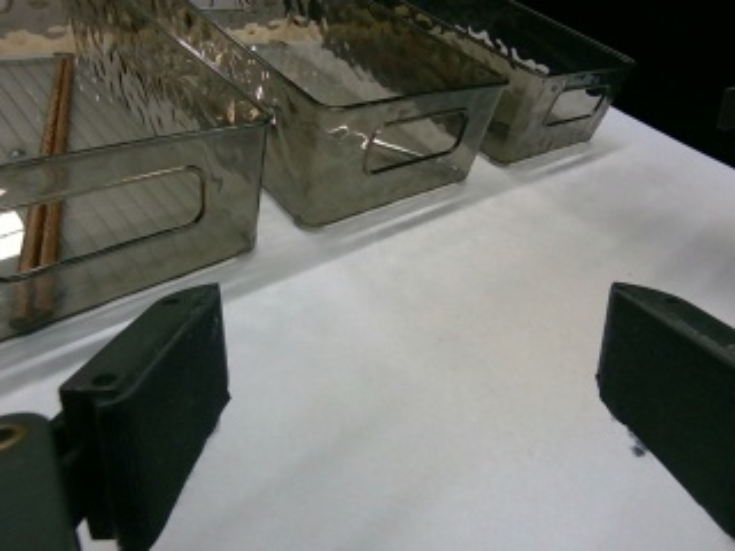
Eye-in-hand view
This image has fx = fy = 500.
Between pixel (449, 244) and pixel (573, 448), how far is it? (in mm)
138 millimeters
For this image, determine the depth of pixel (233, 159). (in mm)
216 millimeters
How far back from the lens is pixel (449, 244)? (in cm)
30.8 centimeters
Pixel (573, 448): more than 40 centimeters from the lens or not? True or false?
false
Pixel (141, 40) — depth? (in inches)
11.3 inches
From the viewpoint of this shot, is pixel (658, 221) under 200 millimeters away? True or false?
false
